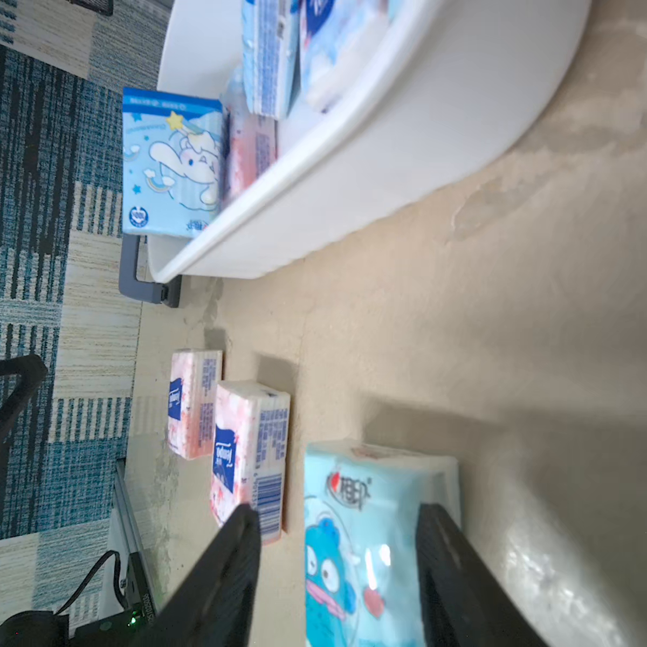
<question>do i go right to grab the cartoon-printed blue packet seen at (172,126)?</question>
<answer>no</answer>
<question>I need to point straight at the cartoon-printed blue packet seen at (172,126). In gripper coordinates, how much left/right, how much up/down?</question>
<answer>left 0.095 metres; up 0.087 metres</answer>
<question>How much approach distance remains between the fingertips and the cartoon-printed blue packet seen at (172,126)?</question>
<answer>around 0.167 metres</answer>
